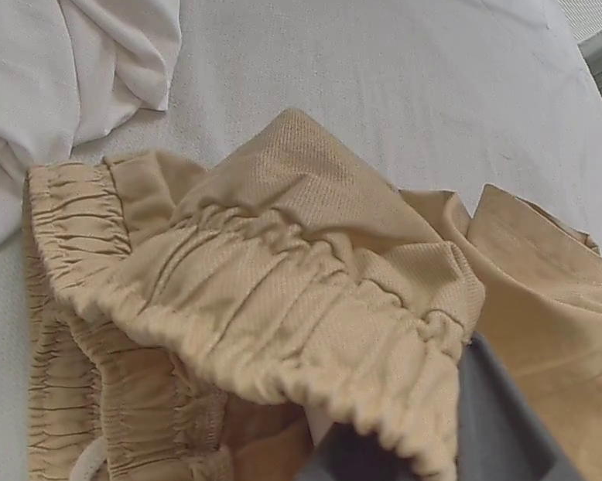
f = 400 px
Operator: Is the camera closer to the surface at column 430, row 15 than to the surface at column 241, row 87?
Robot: no
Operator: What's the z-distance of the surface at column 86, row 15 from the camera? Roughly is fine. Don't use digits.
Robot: sixteen centimetres
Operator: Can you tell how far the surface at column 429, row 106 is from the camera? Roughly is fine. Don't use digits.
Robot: thirty-four centimetres
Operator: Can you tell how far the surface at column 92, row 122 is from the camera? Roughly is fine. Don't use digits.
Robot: seventeen centimetres
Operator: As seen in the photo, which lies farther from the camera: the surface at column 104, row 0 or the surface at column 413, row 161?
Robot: the surface at column 413, row 161
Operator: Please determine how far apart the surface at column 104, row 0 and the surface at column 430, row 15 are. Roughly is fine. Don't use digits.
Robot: thirty-seven centimetres
